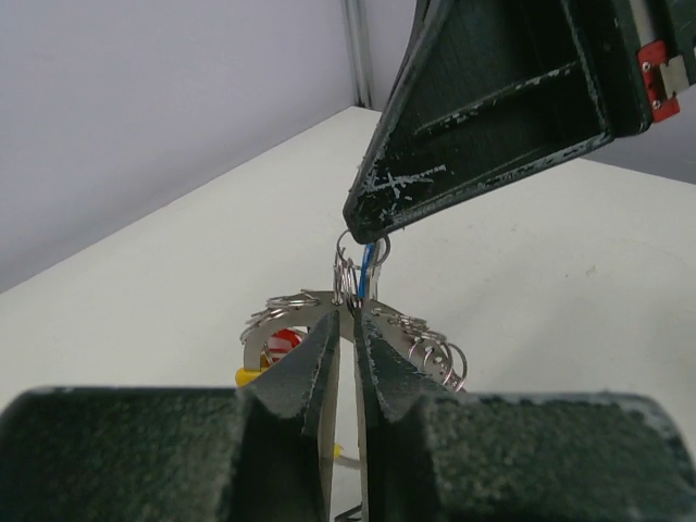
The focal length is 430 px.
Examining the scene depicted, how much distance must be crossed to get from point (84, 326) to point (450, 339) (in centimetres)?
38.9

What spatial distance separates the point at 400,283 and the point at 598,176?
303 mm

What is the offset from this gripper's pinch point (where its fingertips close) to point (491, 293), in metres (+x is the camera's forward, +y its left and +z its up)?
(0.261, -0.137, -0.009)

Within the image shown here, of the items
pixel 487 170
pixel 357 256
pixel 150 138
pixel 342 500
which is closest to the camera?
pixel 487 170

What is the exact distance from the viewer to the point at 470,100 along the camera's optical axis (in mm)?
129

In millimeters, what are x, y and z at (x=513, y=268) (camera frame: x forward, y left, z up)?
(431, -168, -3)

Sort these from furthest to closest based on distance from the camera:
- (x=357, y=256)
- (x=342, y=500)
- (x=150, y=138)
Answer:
(x=150, y=138) > (x=357, y=256) > (x=342, y=500)

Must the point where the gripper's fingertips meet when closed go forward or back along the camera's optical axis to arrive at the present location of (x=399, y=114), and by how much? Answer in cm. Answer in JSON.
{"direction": "back", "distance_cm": 2.0}

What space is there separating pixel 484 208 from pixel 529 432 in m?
0.511

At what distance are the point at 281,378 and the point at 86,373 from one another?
1.357ft

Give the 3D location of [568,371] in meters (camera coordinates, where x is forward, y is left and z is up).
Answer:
(0.337, -0.175, -0.085)

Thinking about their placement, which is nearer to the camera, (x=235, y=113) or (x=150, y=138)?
(x=150, y=138)

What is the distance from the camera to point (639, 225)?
0.450m

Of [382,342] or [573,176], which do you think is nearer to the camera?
[382,342]

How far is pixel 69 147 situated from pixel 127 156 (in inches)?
2.85

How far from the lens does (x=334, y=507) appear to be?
287 millimetres

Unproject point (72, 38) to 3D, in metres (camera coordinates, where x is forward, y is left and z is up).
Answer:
(0.508, 0.333, 0.273)

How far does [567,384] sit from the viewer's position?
329 mm

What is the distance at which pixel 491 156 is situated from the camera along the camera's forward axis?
5.26 inches

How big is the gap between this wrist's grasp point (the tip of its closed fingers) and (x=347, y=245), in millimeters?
353

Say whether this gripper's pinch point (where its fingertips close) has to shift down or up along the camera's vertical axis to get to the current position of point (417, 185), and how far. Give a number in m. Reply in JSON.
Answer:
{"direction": "up", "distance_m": 0.043}

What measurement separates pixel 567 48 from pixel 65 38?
593 millimetres

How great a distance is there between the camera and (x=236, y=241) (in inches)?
21.20

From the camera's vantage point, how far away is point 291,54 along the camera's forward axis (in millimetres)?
720

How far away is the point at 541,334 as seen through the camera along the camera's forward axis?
14.45 inches

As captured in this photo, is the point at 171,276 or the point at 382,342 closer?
the point at 382,342

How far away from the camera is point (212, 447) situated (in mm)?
35
